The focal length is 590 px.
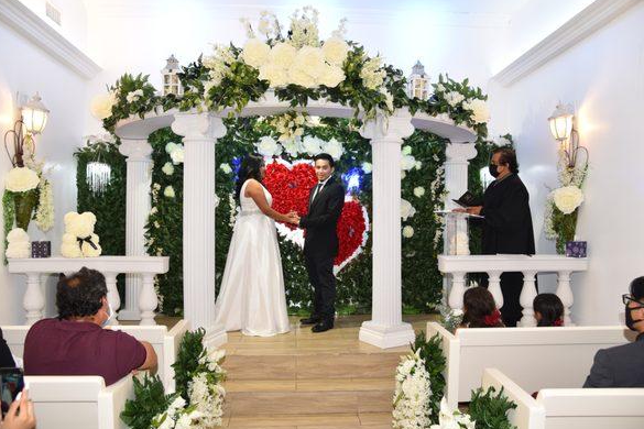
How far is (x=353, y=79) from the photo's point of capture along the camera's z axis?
18.6 feet

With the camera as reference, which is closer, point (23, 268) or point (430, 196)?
point (23, 268)

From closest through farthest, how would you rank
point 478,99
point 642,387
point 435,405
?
1. point 642,387
2. point 435,405
3. point 478,99

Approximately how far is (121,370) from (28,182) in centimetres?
383

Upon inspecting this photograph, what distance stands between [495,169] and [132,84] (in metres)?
4.06

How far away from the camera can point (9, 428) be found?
6.60 feet

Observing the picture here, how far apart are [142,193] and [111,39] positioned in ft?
9.63

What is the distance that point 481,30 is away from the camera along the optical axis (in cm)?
963

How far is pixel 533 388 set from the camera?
13.2ft

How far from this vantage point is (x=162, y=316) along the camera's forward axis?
817cm

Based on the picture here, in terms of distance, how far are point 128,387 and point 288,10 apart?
7.60 metres

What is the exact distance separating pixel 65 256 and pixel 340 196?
9.77 feet

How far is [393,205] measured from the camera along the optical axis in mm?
6230

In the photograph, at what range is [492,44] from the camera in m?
9.64

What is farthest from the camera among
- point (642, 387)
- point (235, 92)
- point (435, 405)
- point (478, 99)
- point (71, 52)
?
point (71, 52)

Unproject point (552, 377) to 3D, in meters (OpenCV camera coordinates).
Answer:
(1.56, 1.11, 3.98)

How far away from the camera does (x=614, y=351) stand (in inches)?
113

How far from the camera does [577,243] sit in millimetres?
6220

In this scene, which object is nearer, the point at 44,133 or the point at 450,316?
the point at 450,316

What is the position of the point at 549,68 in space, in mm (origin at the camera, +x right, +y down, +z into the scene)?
(2957, -1893, 7614)

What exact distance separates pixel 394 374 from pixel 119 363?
119 inches

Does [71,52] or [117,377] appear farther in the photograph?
[71,52]

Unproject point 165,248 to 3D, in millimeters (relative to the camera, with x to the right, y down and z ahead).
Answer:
(-2129, 457, 7998)
